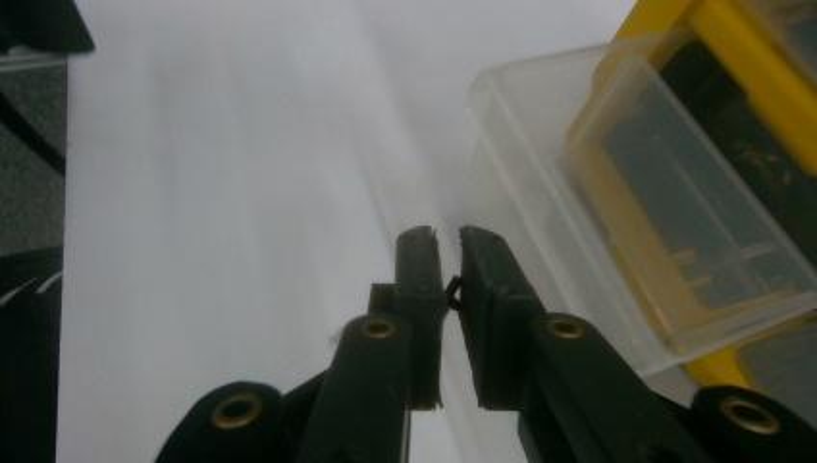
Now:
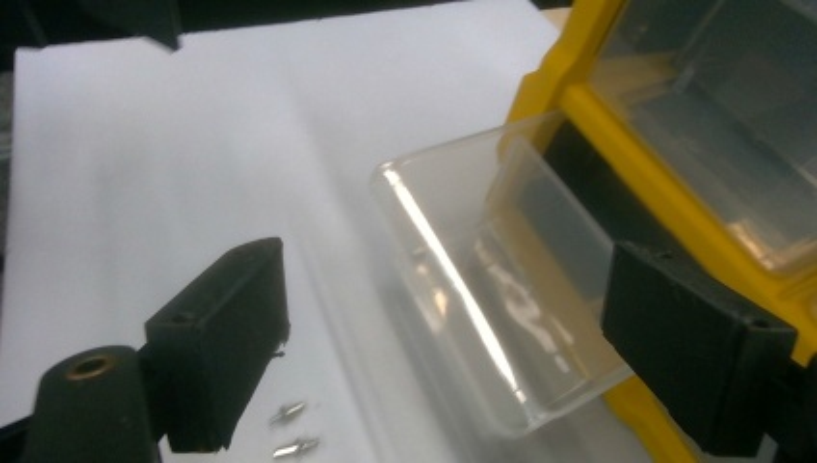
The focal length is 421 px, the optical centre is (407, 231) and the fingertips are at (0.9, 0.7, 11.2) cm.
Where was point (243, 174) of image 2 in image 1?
[304, 86]
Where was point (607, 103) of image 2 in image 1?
[760, 19]
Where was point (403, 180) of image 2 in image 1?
[502, 92]
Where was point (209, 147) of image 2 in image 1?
[269, 55]
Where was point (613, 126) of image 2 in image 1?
[763, 46]
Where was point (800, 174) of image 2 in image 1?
out of view
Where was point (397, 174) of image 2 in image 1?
[498, 84]
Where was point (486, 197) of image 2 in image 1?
[569, 129]
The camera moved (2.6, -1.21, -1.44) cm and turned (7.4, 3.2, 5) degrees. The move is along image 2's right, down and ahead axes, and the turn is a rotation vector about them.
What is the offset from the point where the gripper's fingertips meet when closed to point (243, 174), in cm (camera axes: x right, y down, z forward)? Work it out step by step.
In image 1: (304, 86)
Lens distortion: small
Without the rotation = (304, 86) rotated by (-7.4, -3.2, -5) degrees = (273, 153)
Disparity in x = 273 - 243 = 30 px
Pixels from centre = 273 - 407 = -134 px
Depth = (focal length · move right - pixels from centre · move ahead) / disparity = (421 · 2.6 - (-134) · (-1.44)) / 30 = (1094.6 - 192.96) / 30 = 901.64 / 30 = 30.1 cm
Right of the camera = (x - centre x) · depth / focal length = (243 - 407) · 30.1 / 421 = -11.7 cm
Down from the camera = (y - centre y) · depth / focal length = (174 - 231) · 30.1 / 421 = -4.1 cm
Offset = (right, down, depth) - fingertips = (-11.7, -4.1, 30.1) - (0.9, 0.7, 11.2) = (-12.6, -4.8, 18.9) cm
Is that point where the fingertips would close? no
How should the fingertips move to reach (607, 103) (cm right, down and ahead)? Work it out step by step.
In image 1: (760, 19)
Lens distortion: small
Without the rotation = (760, 19) rotated by (-7.4, -3.2, -5) degrees = (688, 65)
Disparity in x = 688 - 607 = 81 px
Pixels from centre = 688 - 407 = 281 px
Depth = (focal length · move right - pixels from centre · move ahead) / disparity = (421 · 2.6 - 281 · (-1.44)) / 81 = (1094.6 - (-404.64)) / 81 = 1499.24 / 81 = 18.5 cm
Right of the camera = (x - centre x) · depth / focal length = (607 - 407) · 18.5 / 421 = 8.8 cm
Down from the camera = (y - centre y) · depth / focal length = (103 - 231) · 18.5 / 421 = -5.6 cm
Offset = (right, down, depth) - fingertips = (8.8, -5.6, 18.5) - (0.9, 0.7, 11.2) = (7.9, -6.3, 7.3) cm
Is that point where the fingertips would close? no
